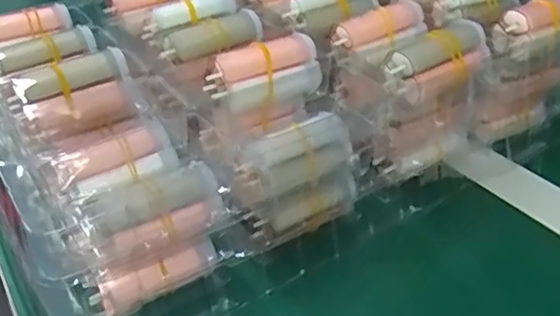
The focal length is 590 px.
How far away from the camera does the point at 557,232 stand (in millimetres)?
403

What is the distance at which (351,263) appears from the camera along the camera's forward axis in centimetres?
35.3

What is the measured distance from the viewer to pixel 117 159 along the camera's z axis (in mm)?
321

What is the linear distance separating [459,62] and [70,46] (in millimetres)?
233

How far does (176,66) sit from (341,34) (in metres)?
0.106

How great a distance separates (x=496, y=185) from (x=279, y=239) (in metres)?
0.162

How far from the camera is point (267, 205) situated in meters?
0.333

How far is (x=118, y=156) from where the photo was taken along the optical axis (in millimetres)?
321

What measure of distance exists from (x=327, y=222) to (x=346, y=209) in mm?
15

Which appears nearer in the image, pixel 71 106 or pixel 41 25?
pixel 71 106

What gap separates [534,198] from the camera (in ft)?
1.332

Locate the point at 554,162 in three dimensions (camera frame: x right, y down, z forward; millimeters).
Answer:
(559, 9, 1210)

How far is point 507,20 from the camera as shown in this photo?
1.273 feet

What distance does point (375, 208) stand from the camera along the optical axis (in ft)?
1.246

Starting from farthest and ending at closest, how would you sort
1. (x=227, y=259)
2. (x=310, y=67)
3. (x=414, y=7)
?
(x=414, y=7) > (x=310, y=67) > (x=227, y=259)

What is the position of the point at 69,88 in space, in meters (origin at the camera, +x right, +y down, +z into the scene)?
(-0.113, -0.037, 0.319)

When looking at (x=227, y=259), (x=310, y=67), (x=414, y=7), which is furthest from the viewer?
(x=414, y=7)

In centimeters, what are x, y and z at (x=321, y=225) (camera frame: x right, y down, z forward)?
(2.5, 4.1, 36.0)

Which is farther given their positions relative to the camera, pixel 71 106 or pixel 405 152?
pixel 405 152

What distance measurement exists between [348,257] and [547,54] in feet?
0.636

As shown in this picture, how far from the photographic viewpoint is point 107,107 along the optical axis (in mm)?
342

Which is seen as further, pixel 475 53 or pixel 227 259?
pixel 475 53

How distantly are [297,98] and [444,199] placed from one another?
117 mm
